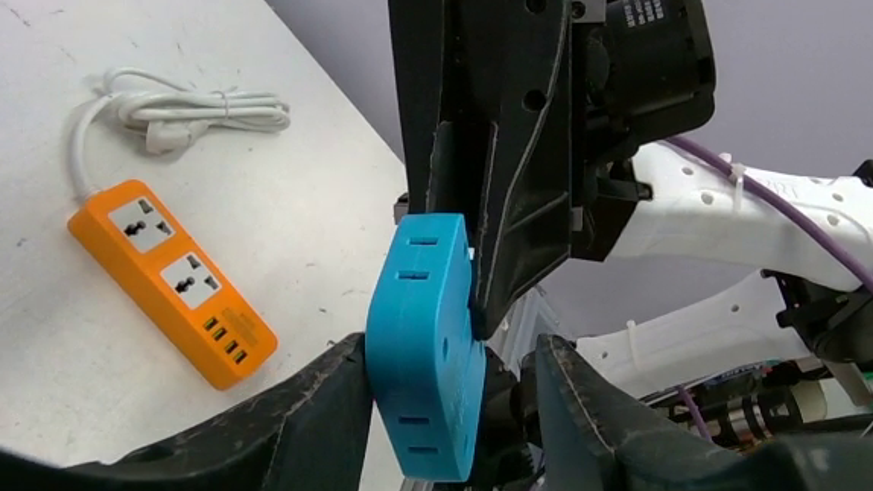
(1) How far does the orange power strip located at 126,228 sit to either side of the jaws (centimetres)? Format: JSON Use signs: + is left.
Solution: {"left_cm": 23.2}
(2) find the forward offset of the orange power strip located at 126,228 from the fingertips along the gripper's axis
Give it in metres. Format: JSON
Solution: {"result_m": 0.197}
